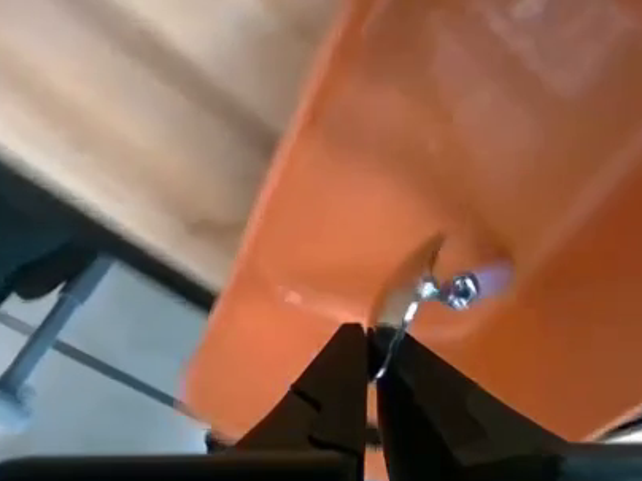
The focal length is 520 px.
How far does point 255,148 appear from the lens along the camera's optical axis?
20.9 centimetres

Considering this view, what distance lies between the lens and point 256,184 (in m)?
0.22

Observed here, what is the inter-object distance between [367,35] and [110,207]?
5.44 inches

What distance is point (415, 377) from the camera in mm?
78

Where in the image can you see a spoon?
[436, 289]

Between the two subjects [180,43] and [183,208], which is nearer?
[180,43]

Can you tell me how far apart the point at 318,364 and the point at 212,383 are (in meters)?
0.13

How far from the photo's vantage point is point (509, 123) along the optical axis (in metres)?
0.19

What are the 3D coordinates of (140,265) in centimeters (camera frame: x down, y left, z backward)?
(1.3, 9.1, -25.9)

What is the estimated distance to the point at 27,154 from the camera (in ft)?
0.73

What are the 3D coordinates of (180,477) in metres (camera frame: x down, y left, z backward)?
(0.016, 0.010, -0.034)

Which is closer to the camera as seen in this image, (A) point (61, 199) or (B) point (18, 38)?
(B) point (18, 38)

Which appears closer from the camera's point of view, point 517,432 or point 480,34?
point 517,432

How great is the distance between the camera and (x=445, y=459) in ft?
0.19

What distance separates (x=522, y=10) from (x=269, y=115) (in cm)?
9.3

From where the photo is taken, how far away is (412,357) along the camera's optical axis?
85mm

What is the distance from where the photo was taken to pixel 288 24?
0.579 ft

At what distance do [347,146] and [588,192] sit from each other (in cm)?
9.7
